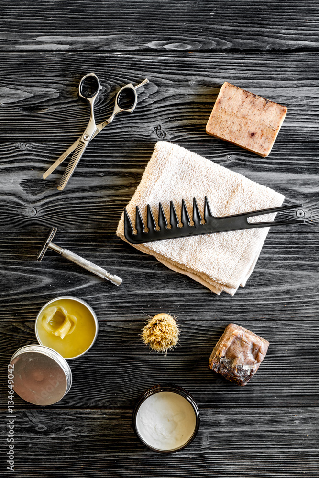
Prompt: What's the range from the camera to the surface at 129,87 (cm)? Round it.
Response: 45

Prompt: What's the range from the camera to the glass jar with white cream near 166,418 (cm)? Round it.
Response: 45

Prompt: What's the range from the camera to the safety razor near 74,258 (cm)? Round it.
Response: 44

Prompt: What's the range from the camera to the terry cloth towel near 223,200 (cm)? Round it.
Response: 45

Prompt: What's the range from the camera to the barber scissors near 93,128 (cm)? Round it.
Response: 45

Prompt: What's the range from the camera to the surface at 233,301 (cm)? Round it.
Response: 46

